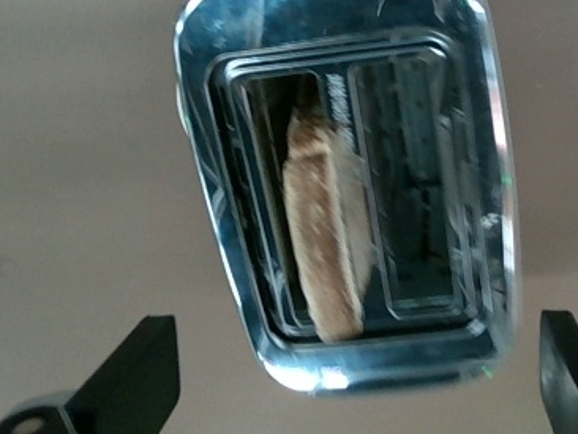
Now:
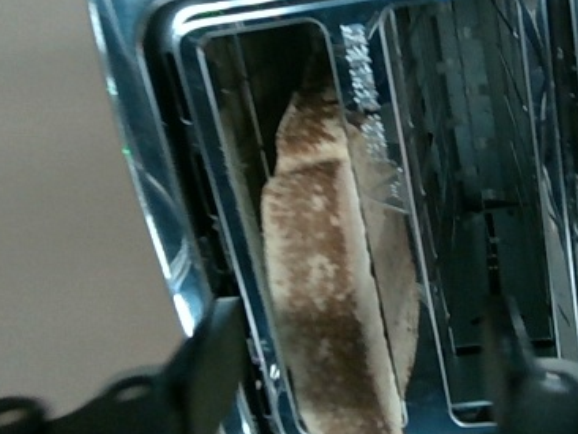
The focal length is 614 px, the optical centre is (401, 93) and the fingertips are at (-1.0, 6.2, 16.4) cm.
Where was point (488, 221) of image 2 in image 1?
[424, 194]
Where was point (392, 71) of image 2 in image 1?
[357, 100]
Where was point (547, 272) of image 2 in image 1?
[447, 230]
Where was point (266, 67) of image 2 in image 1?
[275, 90]
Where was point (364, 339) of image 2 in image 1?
[340, 251]
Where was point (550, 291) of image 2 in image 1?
[448, 243]
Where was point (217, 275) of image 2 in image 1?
[245, 222]
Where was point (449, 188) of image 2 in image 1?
[397, 170]
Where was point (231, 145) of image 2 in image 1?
[258, 142]
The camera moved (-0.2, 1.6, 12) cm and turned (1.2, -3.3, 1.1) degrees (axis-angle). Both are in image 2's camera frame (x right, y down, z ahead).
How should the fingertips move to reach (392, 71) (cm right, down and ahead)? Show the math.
Match in image 1: (357, 100)
Lens distortion: small
Without the rotation = (357, 100) rotated by (-1.2, 3.3, -1.1) degrees = (393, 113)
Parallax in y = 113 − 71 = 42 px
Pixels from centre = 113 − 93 = 20 px
Depth = (focal length × move down − pixels from centre × move ahead) / parallax = (614 × 1.6 − 20 × 12) / 42 = (982.4 − 240) / 42 = 742.4 / 42 = 17.7 cm
Right of the camera = (x − centre x) × depth / focal length = (392 − 401) × 17.7 / 614 = -0.3 cm
Down from the camera = (y − centre y) × depth / focal length = (71 − 93) × 17.7 / 614 = -0.6 cm
From the fingertips = (right, down, depth) − fingertips = (-0.3, -0.6, 17.7) − (-1.0, 6.2, 16.4) = (0.7, -6.8, 1.3) cm
Between the fingers? no
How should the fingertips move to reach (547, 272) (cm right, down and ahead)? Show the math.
Match in image 1: (447, 230)
Lens distortion: small
Without the rotation = (447, 230) rotated by (-1.2, 3.3, -1.1) degrees = (486, 243)
Parallax in x = 486 − 547 = -61 px
Pixels from centre = 486 − 401 = 85 px
Depth = (focal length × move right − pixels from centre × move ahead) / parallax = (614 × (-0.2) − 85 × 12) / (-61) = (-122.8 − 1020) / (-61) = -1142.8 / (-61) = 18.7 cm
Right of the camera = (x − centre x) × depth / focal length = (547 − 401) × 18.7 / 614 = 4.4 cm
Down from the camera = (y − centre y) × depth / focal length = (272 − 93) × 18.7 / 614 = 5.5 cm
From the fingertips = (right, down, depth) − fingertips = (4.4, 5.5, 18.7) − (-1.0, 6.2, 16.4) = (5.4, -0.7, 2.3) cm
Between the fingers? no
